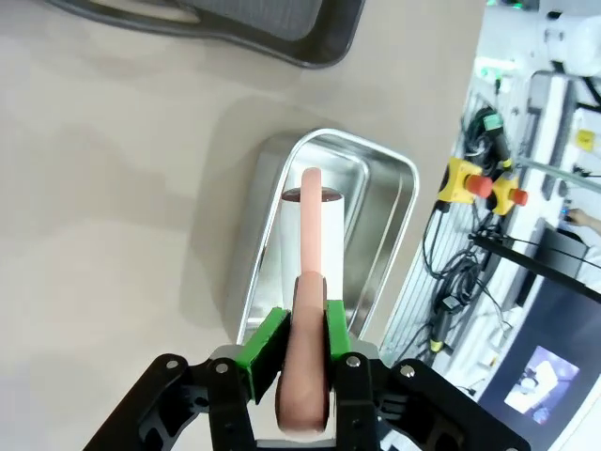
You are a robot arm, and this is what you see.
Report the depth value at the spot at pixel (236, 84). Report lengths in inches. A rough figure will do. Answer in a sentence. The distance from the camera to the spot at pixel (236, 84) is 8 inches.
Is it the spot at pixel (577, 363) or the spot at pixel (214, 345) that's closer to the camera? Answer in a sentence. Of the spot at pixel (577, 363) and the spot at pixel (214, 345), the lower depth value goes to the spot at pixel (214, 345).
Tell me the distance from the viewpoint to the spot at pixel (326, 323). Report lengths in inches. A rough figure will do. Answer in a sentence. As far as I can tell, the spot at pixel (326, 323) is 6 inches from the camera.
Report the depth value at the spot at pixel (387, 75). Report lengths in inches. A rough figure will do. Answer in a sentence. The range from the camera to the spot at pixel (387, 75) is 11 inches.
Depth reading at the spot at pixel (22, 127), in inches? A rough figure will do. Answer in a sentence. From the viewpoint of this photo, the spot at pixel (22, 127) is 6 inches away.
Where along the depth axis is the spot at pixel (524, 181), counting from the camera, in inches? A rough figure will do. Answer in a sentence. In this image, the depth of the spot at pixel (524, 181) is roughly 30 inches.
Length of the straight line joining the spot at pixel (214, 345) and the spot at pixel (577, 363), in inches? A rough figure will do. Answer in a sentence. The spot at pixel (214, 345) and the spot at pixel (577, 363) are 37 inches apart.
